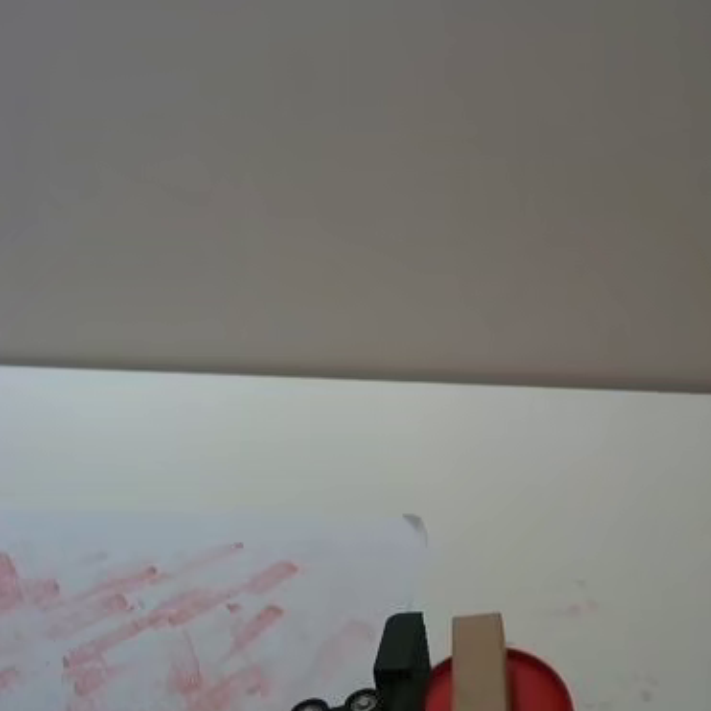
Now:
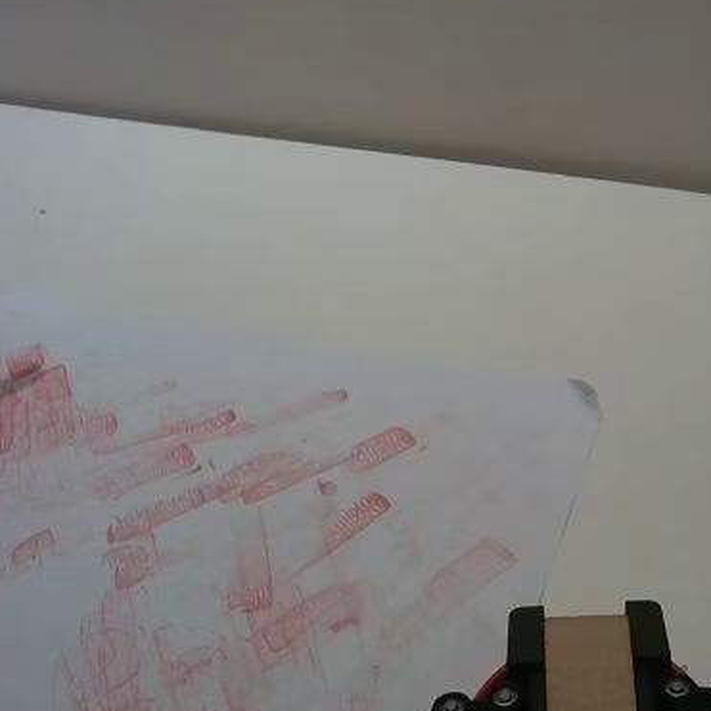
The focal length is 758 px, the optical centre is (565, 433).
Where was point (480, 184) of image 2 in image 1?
[327, 392]
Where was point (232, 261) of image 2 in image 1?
[139, 464]
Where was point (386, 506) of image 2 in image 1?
[279, 612]
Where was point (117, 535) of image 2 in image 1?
[72, 661]
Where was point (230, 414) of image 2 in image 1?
[152, 569]
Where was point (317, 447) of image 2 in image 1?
[222, 582]
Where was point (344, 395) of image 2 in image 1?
[239, 545]
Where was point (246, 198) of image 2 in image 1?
[143, 418]
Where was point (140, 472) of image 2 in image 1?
[84, 617]
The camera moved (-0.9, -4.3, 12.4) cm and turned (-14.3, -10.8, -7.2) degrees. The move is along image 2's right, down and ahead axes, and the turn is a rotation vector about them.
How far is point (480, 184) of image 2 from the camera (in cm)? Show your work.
In image 1: (327, 392)
Lens distortion: small
Without the rotation = (327, 392) rotated by (14.3, 10.8, 7.2) degrees = (488, 180)
Disparity in x = 488 - 480 = 8 px, too small to triangulate
Estimated depth ≈ 34.1 cm
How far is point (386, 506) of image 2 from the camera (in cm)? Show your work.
In image 1: (279, 612)
Lens distortion: small
Without the rotation = (279, 612) rotated by (14.3, 10.8, 7.2) degrees = (431, 390)
Disparity in y = 390 - 506 = -116 px
Pixels from centre = 390 - 433 = -43 px
Depth = (focal length * move down - pixels from centre * move ahead) / disparity = (758 * (-4.3) - (-43) * 12.4) / (-116) = (-3259.4 - (-533.2)) / (-116) = -2726.2 / (-116) = 23.5 cm
